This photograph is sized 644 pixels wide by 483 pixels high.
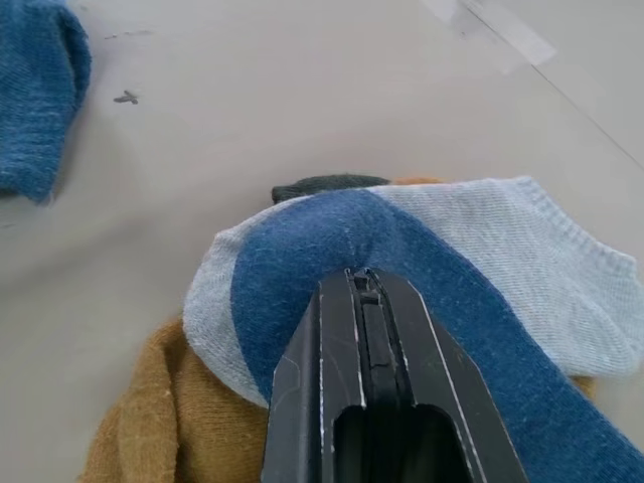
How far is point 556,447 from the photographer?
0.099 meters

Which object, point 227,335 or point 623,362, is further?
point 623,362

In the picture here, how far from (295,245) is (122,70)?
0.141 m

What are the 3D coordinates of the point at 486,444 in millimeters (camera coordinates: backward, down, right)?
(-53, 27, 23)

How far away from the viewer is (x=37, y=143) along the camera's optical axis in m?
0.143

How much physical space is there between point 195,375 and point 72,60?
13.8 cm

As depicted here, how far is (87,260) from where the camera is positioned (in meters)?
0.139

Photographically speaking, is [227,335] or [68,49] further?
[68,49]

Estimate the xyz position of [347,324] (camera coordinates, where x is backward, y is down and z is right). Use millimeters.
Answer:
(-69, 14, 5)

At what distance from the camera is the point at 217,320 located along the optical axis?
0.317 feet

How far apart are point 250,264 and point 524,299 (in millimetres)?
91

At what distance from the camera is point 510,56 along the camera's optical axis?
0.926ft

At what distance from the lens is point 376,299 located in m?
0.078

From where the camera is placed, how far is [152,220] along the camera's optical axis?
15.1cm

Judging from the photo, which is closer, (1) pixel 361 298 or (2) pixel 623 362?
(1) pixel 361 298

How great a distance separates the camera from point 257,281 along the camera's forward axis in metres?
0.092

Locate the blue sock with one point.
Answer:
(403,272)

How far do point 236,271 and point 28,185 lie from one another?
98mm
